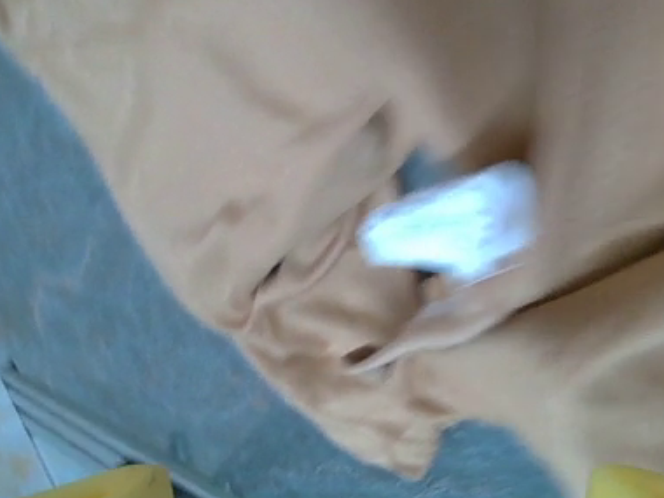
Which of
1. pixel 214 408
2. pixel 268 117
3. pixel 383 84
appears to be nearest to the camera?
pixel 383 84

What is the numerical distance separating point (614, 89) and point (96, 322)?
36.5 cm

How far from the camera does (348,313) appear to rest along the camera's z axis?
25.4 cm

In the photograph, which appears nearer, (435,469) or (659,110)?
(659,110)

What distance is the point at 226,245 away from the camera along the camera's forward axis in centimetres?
26.7

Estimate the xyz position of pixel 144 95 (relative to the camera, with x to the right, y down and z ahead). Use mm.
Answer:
(-76, -63, 283)

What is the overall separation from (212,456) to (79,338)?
13.2 cm

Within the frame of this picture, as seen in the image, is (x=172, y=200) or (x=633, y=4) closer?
(x=633, y=4)

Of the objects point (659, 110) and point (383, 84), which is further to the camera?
point (383, 84)

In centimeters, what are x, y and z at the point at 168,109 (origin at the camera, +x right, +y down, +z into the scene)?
(-6.4, -5.5, 27.4)

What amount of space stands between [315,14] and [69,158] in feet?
0.676

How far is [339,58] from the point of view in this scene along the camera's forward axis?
0.675ft

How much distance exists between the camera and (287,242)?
248 millimetres

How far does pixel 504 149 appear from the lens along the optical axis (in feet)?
0.589

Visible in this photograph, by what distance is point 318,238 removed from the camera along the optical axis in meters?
0.247

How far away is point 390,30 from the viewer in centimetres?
18.9

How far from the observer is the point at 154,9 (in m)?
0.256

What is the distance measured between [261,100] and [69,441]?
46.5 centimetres

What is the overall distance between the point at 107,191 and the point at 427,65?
0.698ft

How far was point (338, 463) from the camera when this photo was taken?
0.315m

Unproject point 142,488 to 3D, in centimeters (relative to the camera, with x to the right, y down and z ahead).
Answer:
(-2.3, 2.9, 8.4)

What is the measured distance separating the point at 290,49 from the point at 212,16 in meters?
0.037

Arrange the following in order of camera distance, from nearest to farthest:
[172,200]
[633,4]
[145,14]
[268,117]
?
1. [633,4]
2. [268,117]
3. [145,14]
4. [172,200]
